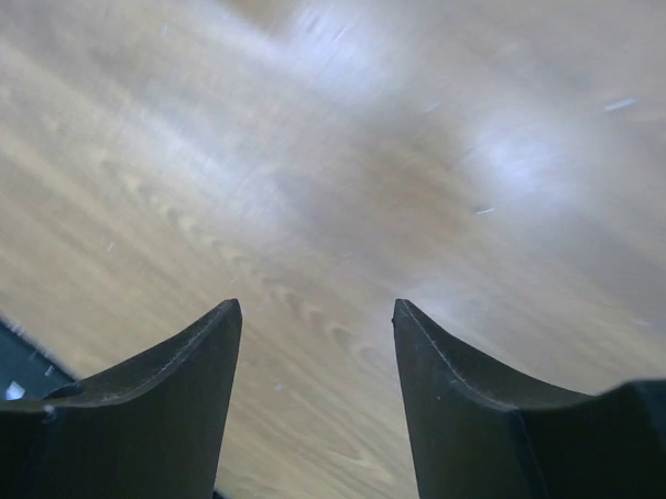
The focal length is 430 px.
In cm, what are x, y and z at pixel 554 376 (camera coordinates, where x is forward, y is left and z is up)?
(27.8, -14.4, -8.3)

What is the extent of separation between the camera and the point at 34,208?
0.35 m

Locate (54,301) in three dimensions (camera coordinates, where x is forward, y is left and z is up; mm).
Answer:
(368, 240, -45)

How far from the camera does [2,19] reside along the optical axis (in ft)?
1.05

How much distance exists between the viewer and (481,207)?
0.27 meters

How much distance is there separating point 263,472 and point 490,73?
1.111 feet

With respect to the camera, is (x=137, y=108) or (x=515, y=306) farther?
(x=137, y=108)

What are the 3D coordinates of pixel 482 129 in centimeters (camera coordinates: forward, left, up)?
(25.7, -8.9, 7.2)

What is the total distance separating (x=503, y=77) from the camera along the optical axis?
0.25 metres

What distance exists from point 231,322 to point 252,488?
0.29 m

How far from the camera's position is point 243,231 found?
1.015 ft

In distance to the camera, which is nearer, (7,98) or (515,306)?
(515,306)

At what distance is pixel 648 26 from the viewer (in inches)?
8.92

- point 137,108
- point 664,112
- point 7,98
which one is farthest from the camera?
point 7,98

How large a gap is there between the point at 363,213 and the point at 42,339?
1.028ft

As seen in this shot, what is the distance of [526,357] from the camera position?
11.01 inches

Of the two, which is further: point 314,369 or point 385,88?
point 314,369

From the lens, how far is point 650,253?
24.9cm

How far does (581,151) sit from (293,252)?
189 millimetres

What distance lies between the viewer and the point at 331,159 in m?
0.28

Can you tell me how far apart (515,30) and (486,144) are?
0.06m

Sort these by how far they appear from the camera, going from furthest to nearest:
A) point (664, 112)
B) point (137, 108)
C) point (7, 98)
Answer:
point (7, 98) → point (137, 108) → point (664, 112)

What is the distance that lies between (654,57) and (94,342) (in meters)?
0.44
